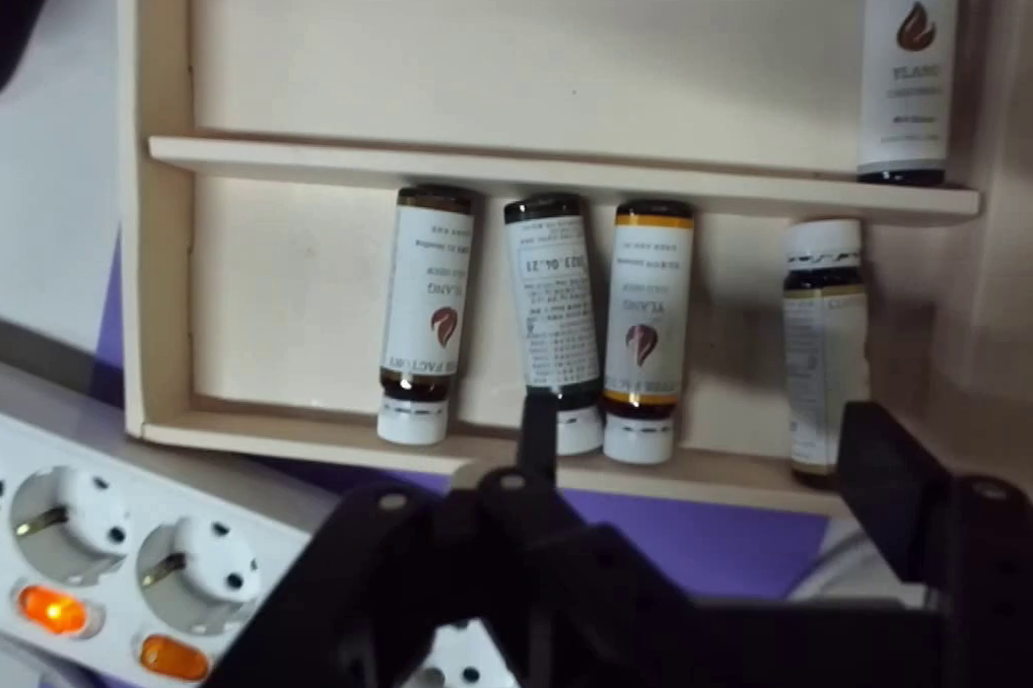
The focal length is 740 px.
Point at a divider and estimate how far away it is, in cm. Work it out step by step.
Pixel: (564, 177)
Opposite edges: (149, 154), (982, 210)
Size in pixels = sqrt((982 - 149)**2 + (210 - 154)**2) = 835 px
True size ~ 24.2 cm
Distance from the camera = focal length * true size / size in pixels = 740 * 24.2 / 835 = 21.4 cm
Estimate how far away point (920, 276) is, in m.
0.231
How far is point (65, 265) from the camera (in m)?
0.259
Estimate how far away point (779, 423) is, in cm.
24.2
